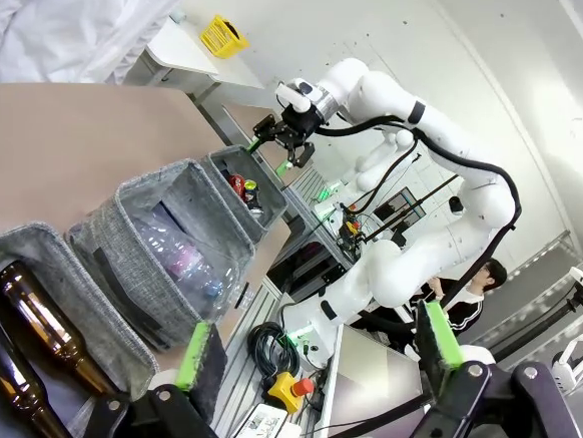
Query: Using depth, how far is the brown bottles at [37, 325] from the spot at pixel [324, 183]?
Result: about 2.59 metres
Query: If you stretched a string from the spot at pixel [427, 5] straight to the spot at pixel [267, 292], how long would it be?
Result: about 2.88 metres
Query: How far does the camera sit from the brown bottles at [37, 325]?
Result: about 0.29 metres
Query: What's the depth of the spot at pixel [427, 5] in this frame?
Result: about 2.63 metres
Query: what is distance of the spot at pixel [538, 312] to the camera
Result: about 2.55 metres
Query: Of the spot at pixel [179, 206] and the spot at pixel [323, 48], which lies nearer to the camera?
Result: the spot at pixel [179, 206]
Query: What's the length of the vector from the spot at pixel [347, 242] to the spot at pixel [179, 206]?
Result: about 1.51 metres
Query: Which is further into the scene, the spot at pixel [324, 183] or the spot at pixel [267, 292]?
Result: the spot at pixel [324, 183]
